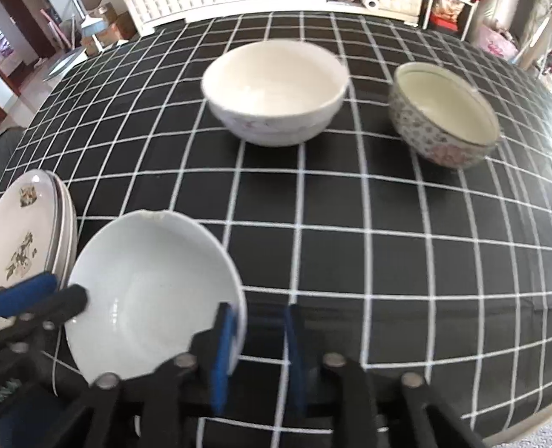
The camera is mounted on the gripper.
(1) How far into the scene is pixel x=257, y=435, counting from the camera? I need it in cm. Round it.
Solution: Maybe 12 cm.
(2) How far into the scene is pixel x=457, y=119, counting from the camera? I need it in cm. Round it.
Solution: Maybe 18 cm.
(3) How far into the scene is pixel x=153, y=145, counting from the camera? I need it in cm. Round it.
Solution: Maybe 21 cm.
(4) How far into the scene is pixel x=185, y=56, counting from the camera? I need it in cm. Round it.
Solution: Maybe 28 cm.
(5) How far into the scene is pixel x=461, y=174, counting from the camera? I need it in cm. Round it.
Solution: Maybe 18 cm.
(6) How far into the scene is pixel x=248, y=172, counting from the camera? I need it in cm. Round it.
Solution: Maybe 19 cm.
